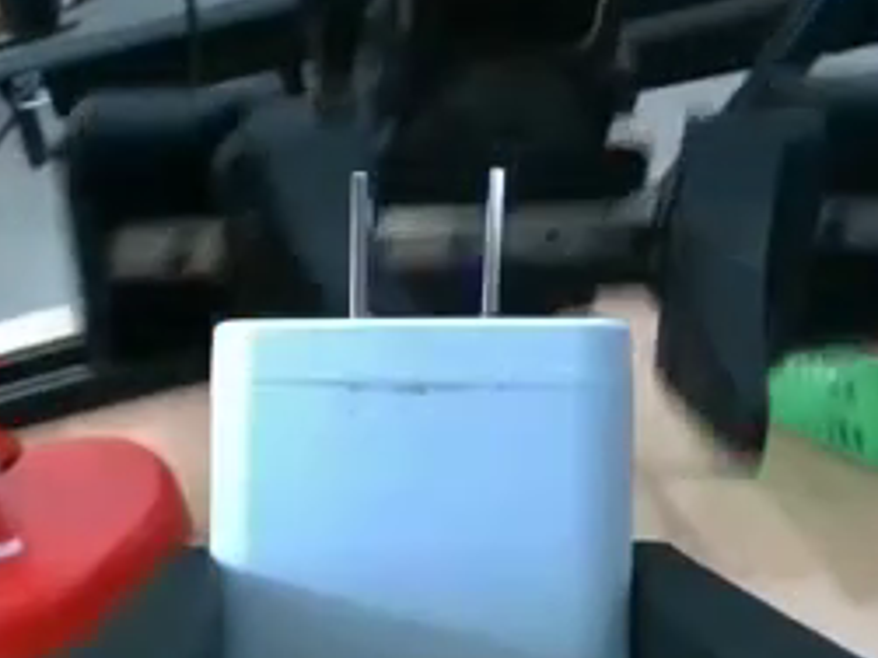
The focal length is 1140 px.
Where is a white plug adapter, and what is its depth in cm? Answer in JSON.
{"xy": [425, 565], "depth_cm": 9.7}
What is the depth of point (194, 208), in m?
0.24
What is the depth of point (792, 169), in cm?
22.2
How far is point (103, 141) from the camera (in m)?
0.23
